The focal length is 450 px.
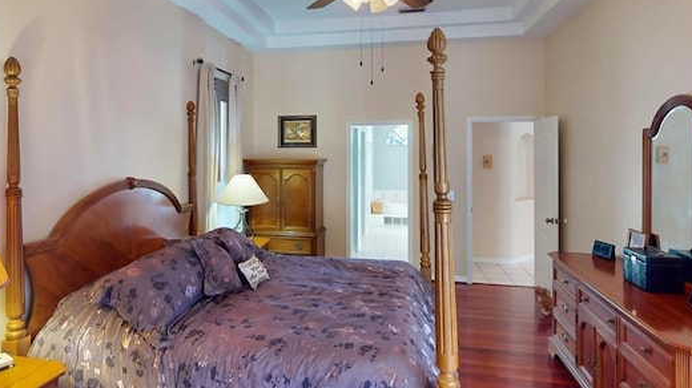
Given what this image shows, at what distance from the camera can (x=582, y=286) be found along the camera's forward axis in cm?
285

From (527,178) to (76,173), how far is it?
6487 millimetres

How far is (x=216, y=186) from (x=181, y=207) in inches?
25.7

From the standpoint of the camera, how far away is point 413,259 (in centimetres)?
552

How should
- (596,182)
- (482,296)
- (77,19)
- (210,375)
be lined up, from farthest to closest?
1. (482,296)
2. (596,182)
3. (77,19)
4. (210,375)

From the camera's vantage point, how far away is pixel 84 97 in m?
2.59

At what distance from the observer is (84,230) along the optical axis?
245cm

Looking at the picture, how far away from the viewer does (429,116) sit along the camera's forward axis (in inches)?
211

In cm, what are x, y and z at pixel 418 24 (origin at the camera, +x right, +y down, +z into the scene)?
(79, -186, 496)

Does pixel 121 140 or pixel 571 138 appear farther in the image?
pixel 571 138

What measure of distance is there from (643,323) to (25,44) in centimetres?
324

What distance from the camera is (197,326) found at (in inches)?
83.0

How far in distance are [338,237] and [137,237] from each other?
3027 mm

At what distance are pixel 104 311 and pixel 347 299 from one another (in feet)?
3.99

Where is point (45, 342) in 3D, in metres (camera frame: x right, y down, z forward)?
(-1.38, 0.68, 2.01)

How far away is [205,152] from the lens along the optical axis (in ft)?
13.0

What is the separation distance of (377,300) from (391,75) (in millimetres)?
3599

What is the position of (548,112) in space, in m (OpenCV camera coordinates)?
(2.25, -0.91, 5.14)

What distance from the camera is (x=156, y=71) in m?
3.32

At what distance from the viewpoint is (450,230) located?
167 centimetres

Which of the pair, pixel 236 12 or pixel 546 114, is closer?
pixel 236 12

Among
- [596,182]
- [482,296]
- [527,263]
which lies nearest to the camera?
[596,182]
